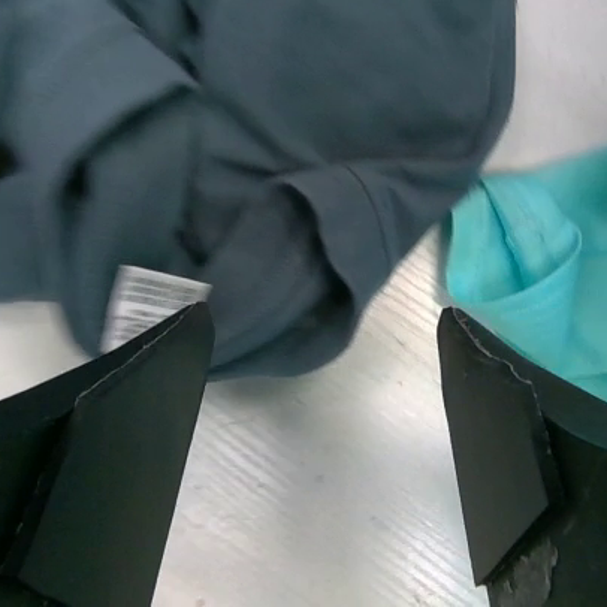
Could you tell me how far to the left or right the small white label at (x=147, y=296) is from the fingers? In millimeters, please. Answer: 57 to the left
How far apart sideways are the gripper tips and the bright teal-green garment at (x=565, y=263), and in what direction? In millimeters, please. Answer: 87 to the right
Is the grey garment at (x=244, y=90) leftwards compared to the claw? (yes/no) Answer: yes
